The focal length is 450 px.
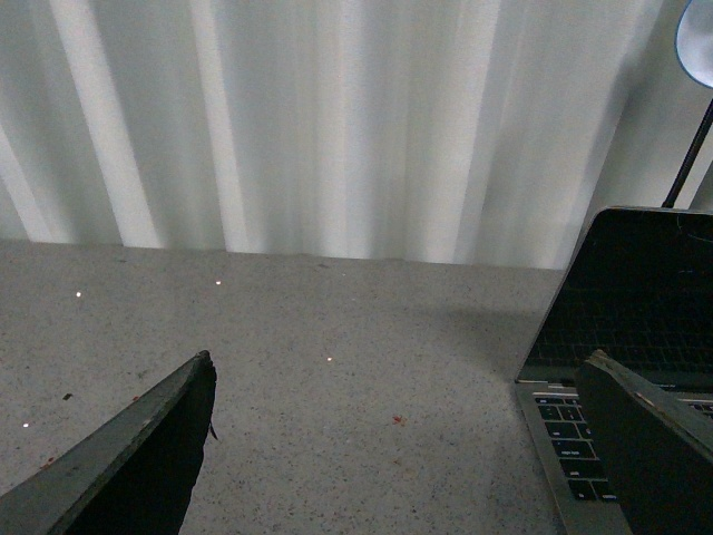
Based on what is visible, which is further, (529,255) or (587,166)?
(529,255)

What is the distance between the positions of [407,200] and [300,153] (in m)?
0.156

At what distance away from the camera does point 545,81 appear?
525 mm

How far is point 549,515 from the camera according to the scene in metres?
0.328

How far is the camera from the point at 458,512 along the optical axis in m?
0.327

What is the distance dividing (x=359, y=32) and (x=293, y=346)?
34.7 cm

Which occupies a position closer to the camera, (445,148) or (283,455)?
(283,455)

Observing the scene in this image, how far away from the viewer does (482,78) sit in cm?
49.9

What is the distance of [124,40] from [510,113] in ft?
1.512

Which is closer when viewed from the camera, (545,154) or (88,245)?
(545,154)

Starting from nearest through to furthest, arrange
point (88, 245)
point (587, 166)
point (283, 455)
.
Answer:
point (283, 455) → point (587, 166) → point (88, 245)

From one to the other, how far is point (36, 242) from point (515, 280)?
69.3 centimetres

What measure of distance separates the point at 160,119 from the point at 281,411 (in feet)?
1.316

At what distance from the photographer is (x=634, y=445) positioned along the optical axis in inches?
3.22

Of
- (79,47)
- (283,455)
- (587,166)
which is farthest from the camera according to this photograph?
(587,166)

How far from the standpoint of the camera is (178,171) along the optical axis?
0.602 m

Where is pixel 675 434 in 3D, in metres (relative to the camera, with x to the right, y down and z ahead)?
(0.053, 0.027, 0.074)

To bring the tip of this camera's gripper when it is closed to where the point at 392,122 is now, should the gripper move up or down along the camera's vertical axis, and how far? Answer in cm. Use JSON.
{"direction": "up", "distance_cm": 20.9}

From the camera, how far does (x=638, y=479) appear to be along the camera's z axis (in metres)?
0.081

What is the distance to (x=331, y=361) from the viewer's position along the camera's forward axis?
1.507 feet

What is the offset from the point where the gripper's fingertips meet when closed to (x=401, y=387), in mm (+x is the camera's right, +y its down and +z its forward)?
(36, 88, 332)

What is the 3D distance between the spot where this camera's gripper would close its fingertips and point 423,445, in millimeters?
306

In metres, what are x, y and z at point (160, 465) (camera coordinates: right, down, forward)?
(-0.034, 0.033, 0.076)

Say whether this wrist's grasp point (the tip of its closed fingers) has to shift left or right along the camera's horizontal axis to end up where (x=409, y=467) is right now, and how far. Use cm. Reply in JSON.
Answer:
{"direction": "right", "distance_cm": 3.4}

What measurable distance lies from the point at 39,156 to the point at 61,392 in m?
0.355

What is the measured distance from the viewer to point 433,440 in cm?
38.2

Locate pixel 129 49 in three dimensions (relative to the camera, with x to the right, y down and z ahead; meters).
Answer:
(-0.262, -0.260, 0.509)
